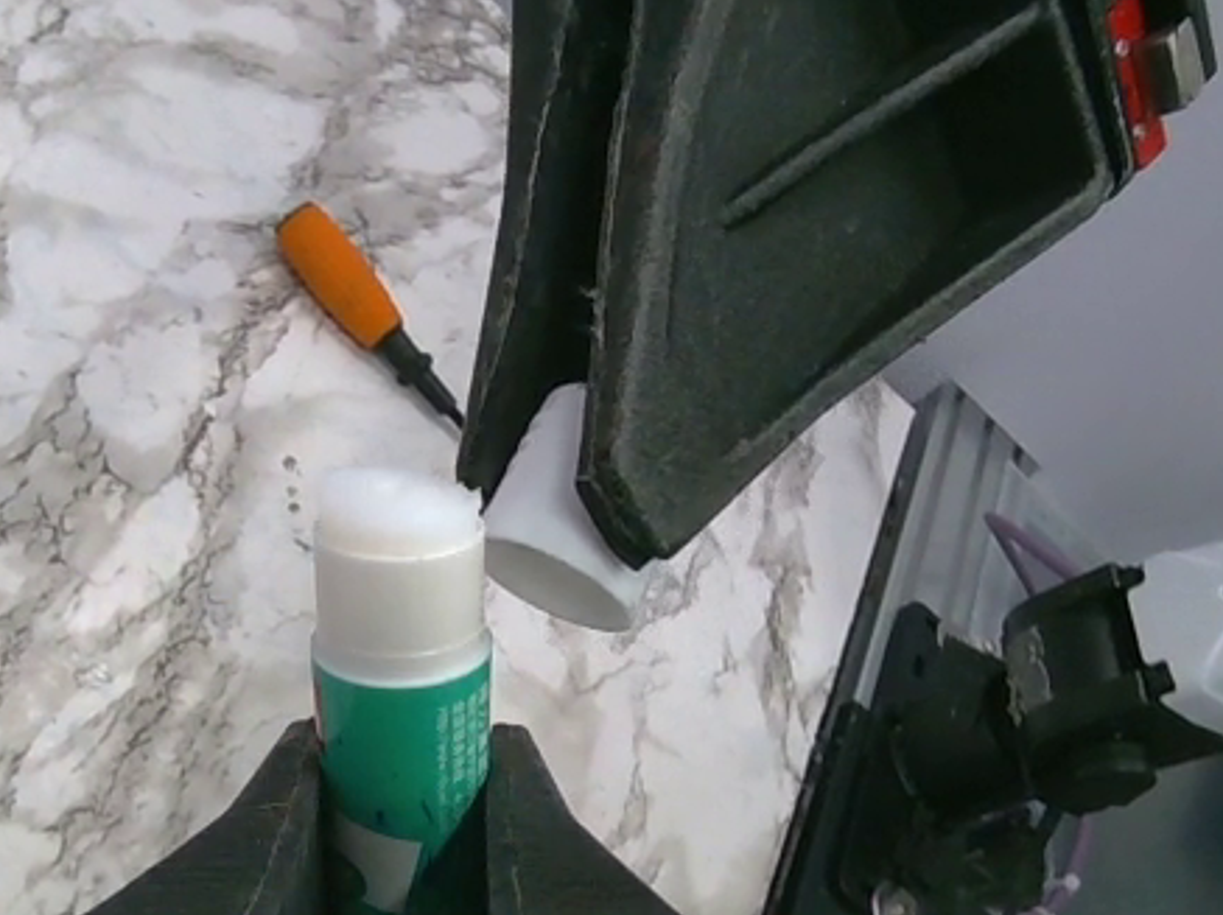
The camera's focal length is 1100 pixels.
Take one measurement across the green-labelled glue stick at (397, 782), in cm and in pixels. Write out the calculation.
Actual size ≈ 1.7 cm
Endpoints: (326, 782), (482, 782)
Size in the image = 482 - 326 = 156 px
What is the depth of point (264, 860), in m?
0.097
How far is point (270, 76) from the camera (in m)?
0.523
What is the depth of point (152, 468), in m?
0.405
